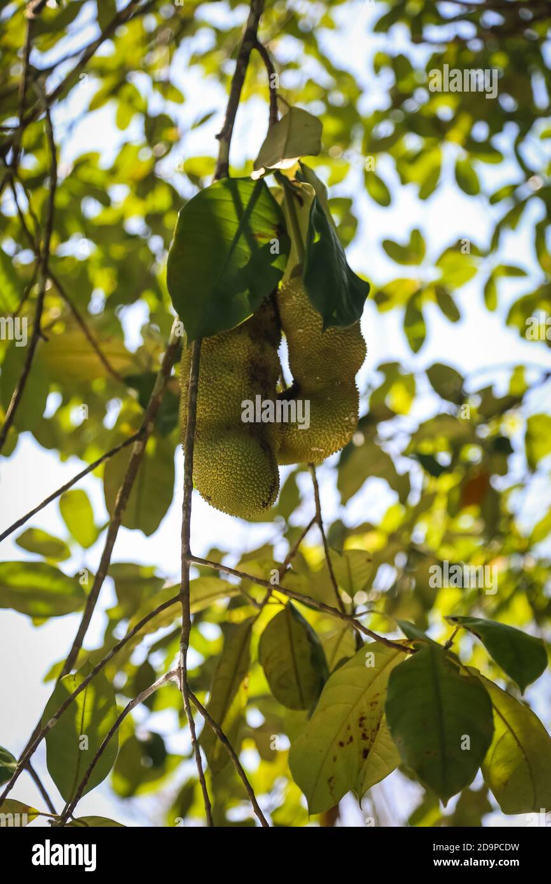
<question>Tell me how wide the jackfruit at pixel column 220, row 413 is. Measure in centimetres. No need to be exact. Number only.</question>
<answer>8</answer>
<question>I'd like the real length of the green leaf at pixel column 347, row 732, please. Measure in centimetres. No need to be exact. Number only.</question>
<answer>15</answer>
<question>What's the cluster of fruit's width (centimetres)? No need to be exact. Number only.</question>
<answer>17</answer>
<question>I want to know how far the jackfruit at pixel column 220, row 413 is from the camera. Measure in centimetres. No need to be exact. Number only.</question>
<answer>112</answer>
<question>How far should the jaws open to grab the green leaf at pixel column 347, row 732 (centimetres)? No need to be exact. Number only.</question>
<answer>8</answer>
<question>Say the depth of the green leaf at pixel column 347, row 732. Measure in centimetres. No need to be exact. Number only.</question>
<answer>106</answer>
